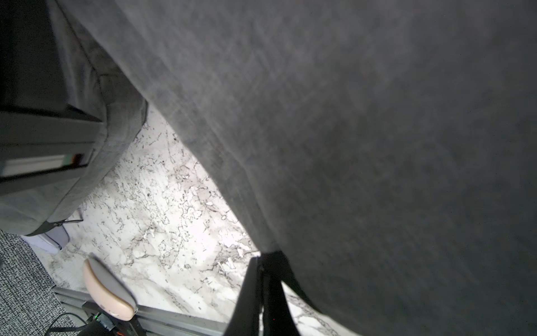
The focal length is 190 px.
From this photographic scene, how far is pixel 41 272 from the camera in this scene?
18.18 inches

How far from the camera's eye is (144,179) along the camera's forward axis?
0.181m

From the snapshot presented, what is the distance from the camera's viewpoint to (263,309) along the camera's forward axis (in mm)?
68

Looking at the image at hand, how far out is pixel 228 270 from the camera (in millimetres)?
173

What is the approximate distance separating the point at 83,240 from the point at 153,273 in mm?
158

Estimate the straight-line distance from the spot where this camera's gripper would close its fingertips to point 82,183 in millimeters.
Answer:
163

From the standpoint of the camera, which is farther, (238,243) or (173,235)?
(173,235)

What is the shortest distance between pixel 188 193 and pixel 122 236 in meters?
0.150

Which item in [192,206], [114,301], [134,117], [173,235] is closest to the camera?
[134,117]

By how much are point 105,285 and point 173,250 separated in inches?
6.85

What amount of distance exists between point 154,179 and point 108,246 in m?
0.173

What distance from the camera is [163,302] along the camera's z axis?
0.248 metres

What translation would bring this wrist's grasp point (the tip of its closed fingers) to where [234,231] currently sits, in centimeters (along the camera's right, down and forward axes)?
(-2.5, -0.1, 5.8)

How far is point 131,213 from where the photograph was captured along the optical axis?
21.1 centimetres

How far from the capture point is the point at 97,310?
351 millimetres

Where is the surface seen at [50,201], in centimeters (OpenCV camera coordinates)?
(-16.8, 2.6, 14.8)

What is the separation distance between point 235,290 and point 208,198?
9.1cm

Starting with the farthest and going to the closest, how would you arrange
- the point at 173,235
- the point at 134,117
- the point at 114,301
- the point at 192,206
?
the point at 114,301
the point at 173,235
the point at 192,206
the point at 134,117

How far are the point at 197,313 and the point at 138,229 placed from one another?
0.114m

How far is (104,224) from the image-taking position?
248mm

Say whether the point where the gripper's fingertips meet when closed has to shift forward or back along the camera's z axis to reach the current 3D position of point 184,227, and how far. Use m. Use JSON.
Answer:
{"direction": "forward", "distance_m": 0.084}

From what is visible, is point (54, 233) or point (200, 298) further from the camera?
point (54, 233)

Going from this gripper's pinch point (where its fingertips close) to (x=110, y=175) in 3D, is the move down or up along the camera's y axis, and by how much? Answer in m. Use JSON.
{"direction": "up", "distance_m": 0.041}

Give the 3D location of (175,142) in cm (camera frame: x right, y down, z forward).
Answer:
(-7.0, -1.7, 14.9)

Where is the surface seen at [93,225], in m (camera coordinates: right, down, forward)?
(-0.237, 0.077, 0.262)

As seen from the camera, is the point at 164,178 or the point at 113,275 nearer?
the point at 164,178

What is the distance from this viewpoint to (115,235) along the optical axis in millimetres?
244
